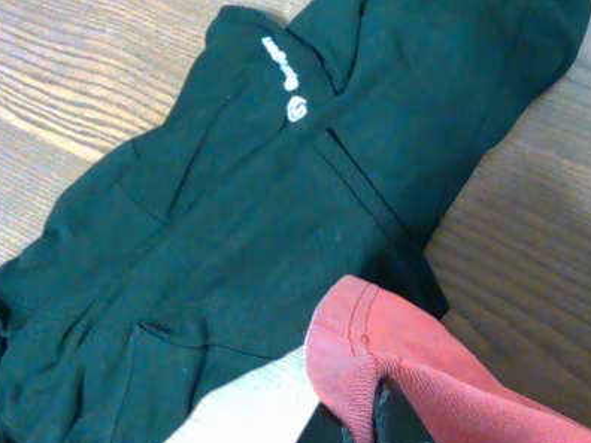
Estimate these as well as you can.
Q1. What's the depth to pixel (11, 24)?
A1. 45.3 cm

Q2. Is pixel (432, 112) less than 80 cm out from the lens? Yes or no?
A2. yes

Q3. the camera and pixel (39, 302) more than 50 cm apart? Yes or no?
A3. no

